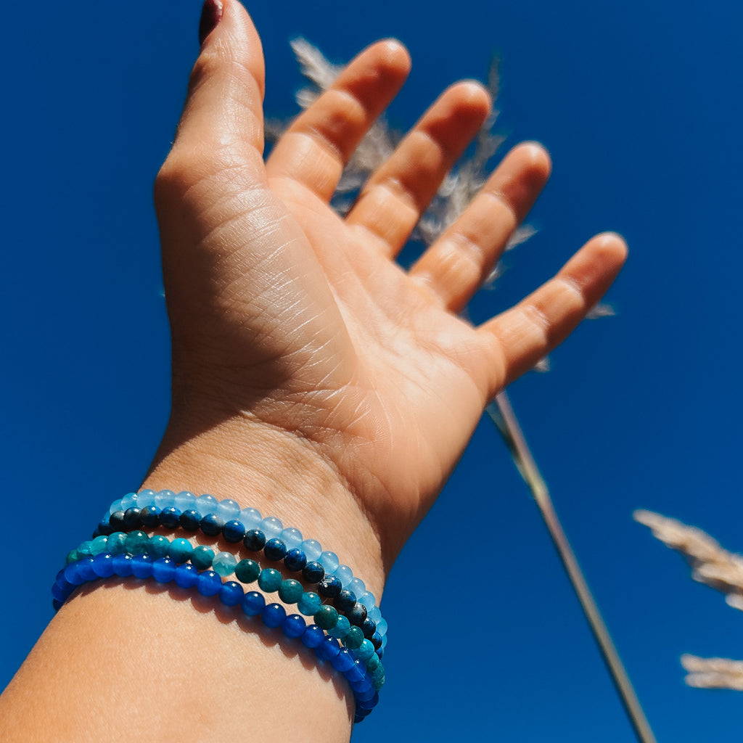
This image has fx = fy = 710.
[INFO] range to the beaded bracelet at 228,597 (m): 0.13
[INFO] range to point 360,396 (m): 0.17
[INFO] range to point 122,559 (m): 0.13
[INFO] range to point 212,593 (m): 0.13
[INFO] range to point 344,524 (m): 0.16
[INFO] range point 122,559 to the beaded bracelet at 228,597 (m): 0.02
